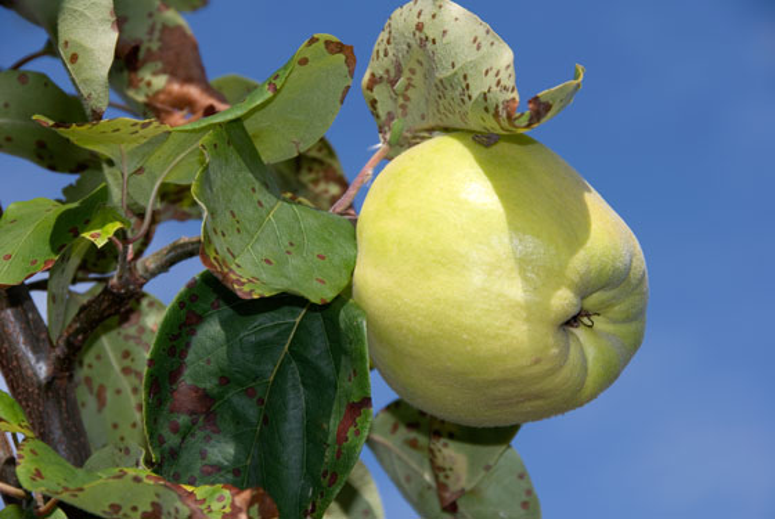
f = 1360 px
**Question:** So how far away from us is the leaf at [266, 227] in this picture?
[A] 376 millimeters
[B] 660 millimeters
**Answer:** [A]

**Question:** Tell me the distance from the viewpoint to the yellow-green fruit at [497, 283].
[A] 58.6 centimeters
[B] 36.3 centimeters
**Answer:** [B]

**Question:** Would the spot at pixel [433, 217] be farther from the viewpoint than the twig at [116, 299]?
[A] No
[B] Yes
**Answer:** [A]

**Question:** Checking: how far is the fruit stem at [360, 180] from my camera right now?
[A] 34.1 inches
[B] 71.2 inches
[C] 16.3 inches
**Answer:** [C]

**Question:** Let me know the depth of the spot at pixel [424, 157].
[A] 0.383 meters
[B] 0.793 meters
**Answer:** [A]

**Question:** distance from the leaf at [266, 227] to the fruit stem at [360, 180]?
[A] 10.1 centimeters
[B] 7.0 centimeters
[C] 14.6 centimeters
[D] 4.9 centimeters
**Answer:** [D]

